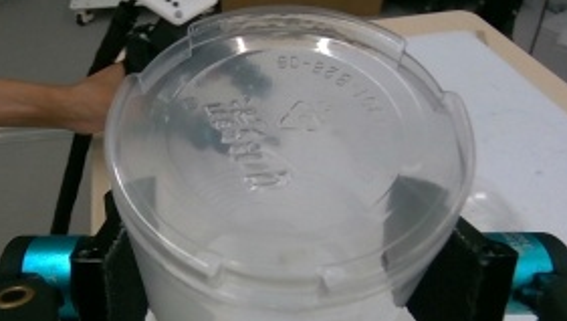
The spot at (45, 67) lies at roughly 64.0 in from the camera.
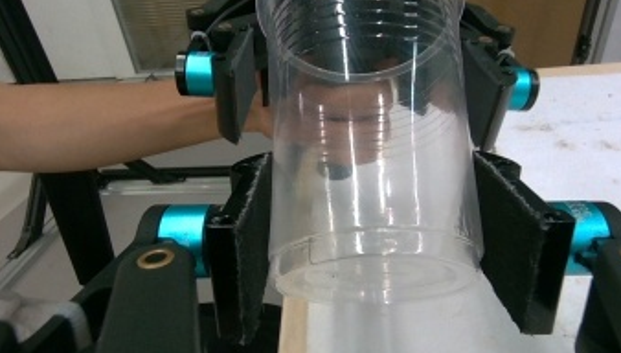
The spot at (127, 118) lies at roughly 14.3 in from the camera.
